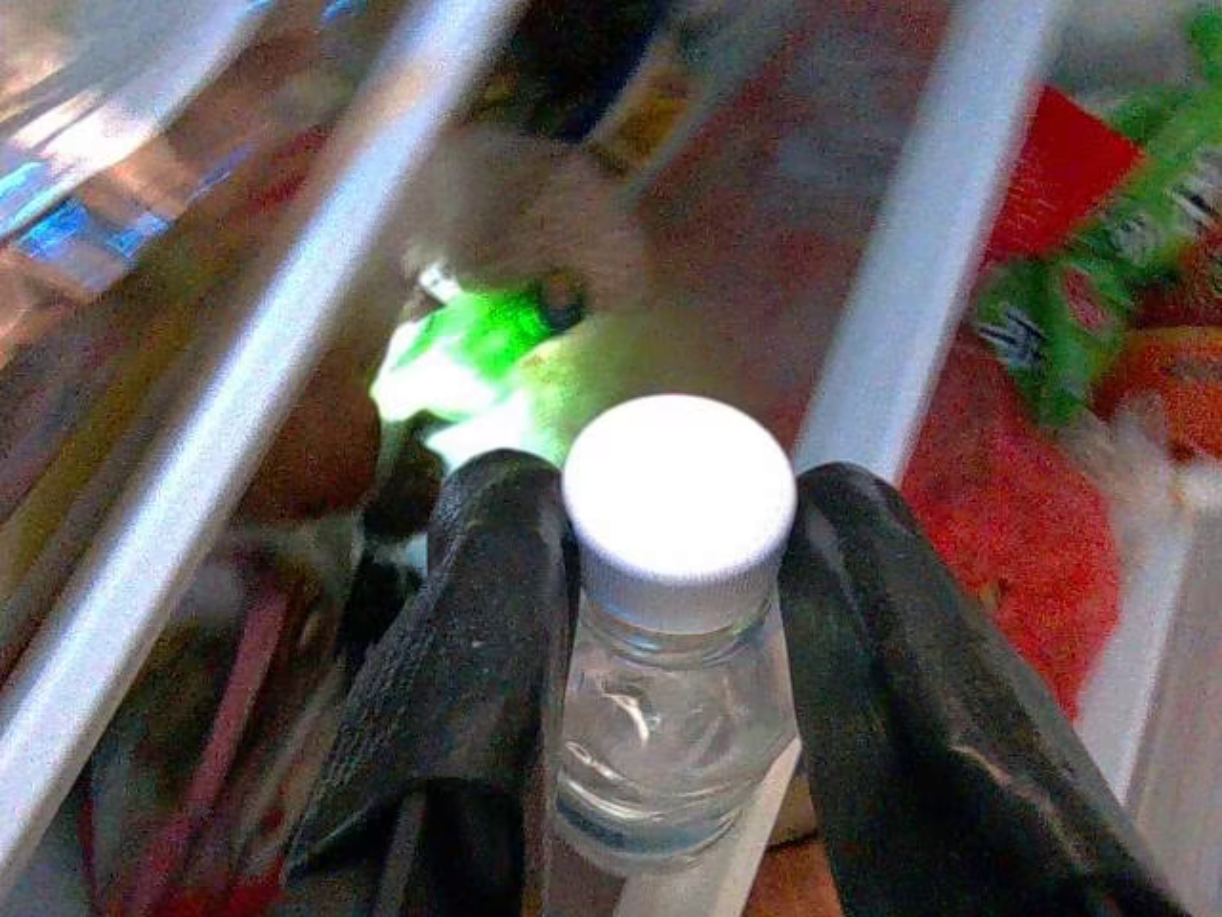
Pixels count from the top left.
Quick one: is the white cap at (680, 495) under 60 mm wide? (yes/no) yes
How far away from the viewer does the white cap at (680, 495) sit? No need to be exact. Around 91 mm.
